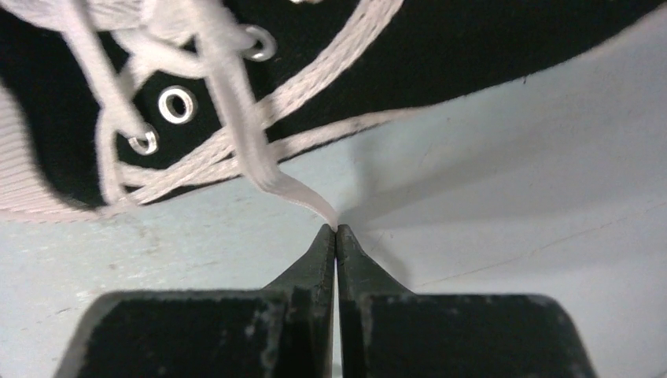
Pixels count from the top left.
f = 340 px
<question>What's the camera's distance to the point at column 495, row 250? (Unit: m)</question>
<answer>0.164 m</answer>
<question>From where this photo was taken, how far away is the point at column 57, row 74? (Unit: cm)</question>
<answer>8.6 cm</answer>
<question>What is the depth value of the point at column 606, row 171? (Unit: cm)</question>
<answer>14.8 cm</answer>
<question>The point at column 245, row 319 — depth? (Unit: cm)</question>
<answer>3.3 cm</answer>
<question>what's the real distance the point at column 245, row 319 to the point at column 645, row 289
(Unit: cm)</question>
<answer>23.0 cm</answer>
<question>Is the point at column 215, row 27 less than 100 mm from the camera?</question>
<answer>yes</answer>
